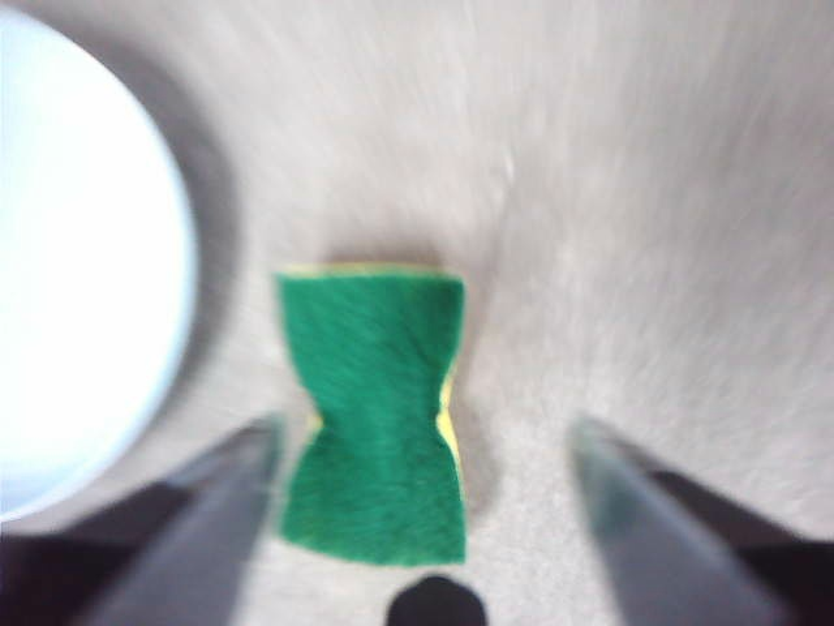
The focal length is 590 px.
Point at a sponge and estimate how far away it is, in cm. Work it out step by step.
Pixel: (372, 329)
Edge pixels: (370, 265), (372, 562)
Apparent size = sqrt((372 - 370)**2 + (562 - 265)**2) = 297 px
Real size ~ 10.0 cm
Distance = focal length * real size / apparent size = 590 * 10.0 / 297 = 19.9 cm
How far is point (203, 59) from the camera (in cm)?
24.2
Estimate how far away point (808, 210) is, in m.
0.216
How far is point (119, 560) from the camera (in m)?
0.073
